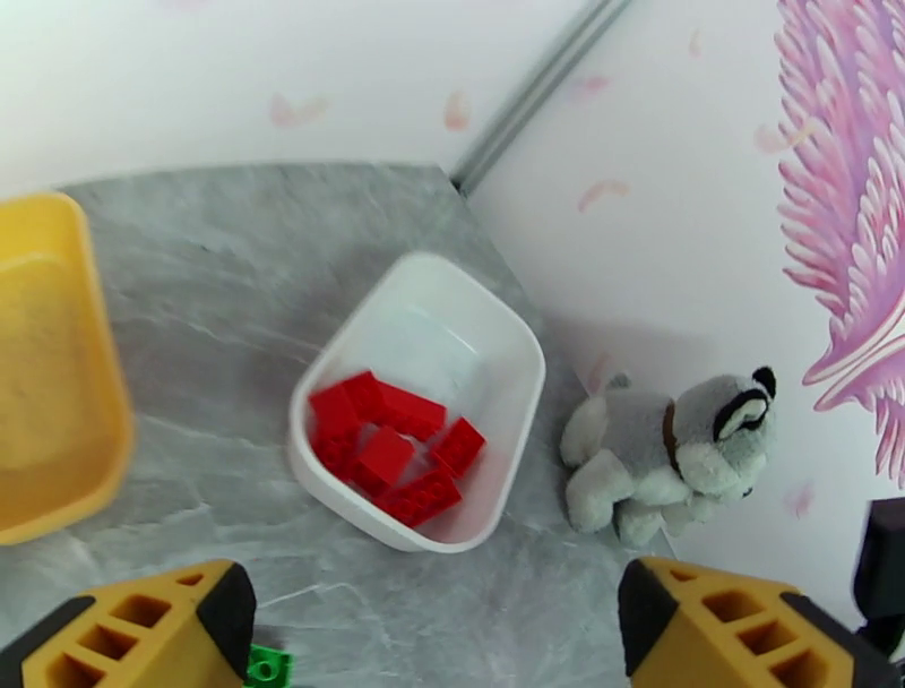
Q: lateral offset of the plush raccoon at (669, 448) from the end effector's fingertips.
Roughly 20.4 cm right.

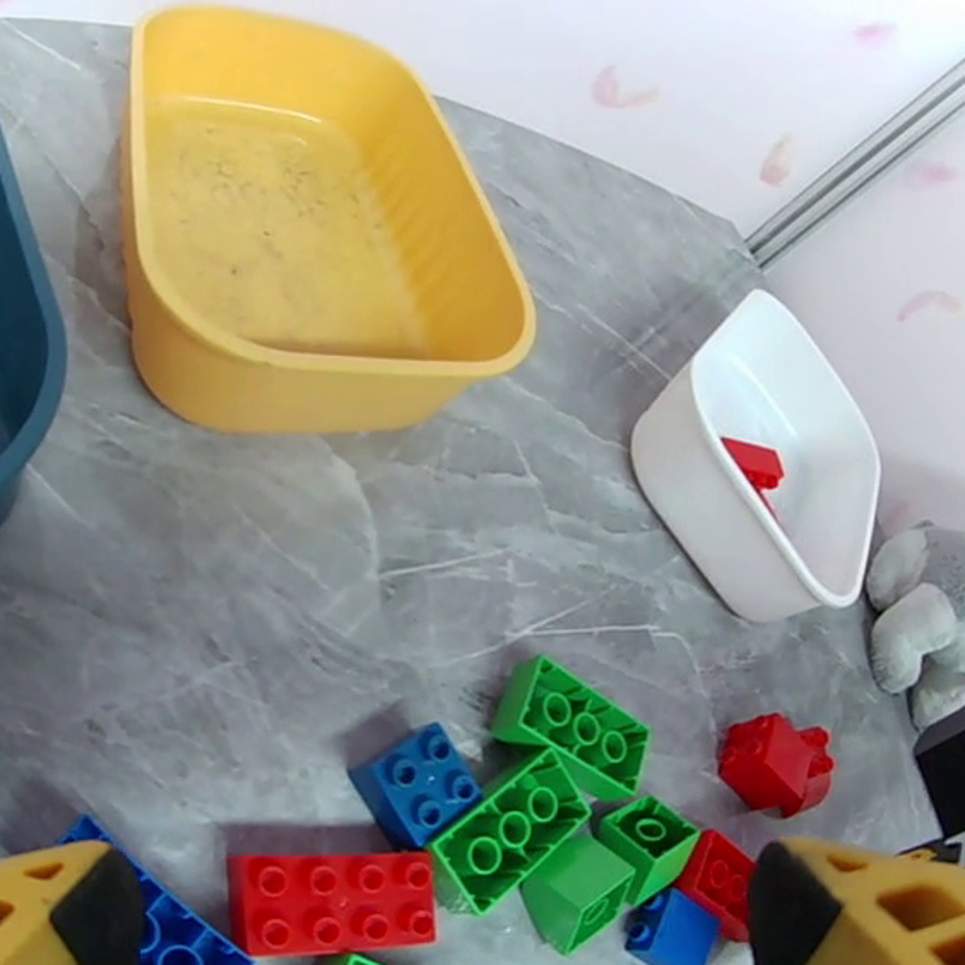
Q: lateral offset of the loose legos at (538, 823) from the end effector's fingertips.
Roughly 3.1 cm right.

